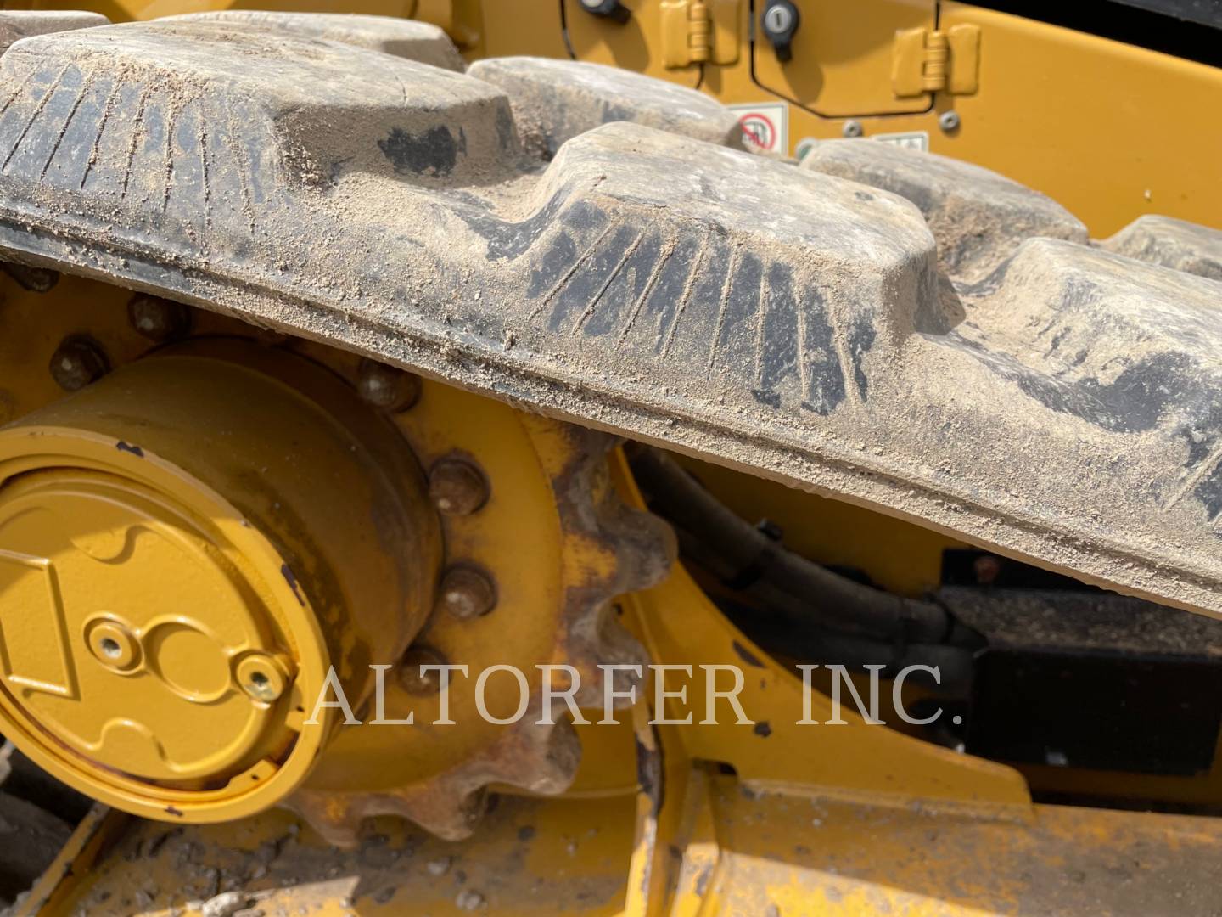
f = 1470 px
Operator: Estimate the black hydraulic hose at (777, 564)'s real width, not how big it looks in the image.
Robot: about 4 cm
